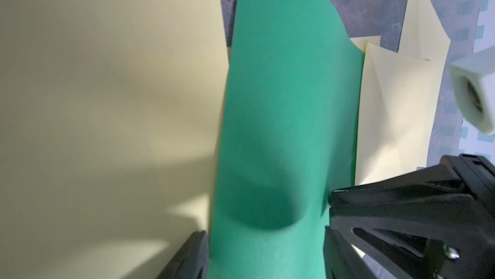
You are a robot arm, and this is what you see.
Prompt: If the yellow paper seen at (93, 64) were shoved to the left across the picture, would it head toward the middle or the edge?
Response: the edge

Prompt: Suppose the yellow paper seen at (93, 64) gets flicked horizontally so it leaves the picture as soon as possible. Does it go right or left?
Response: left

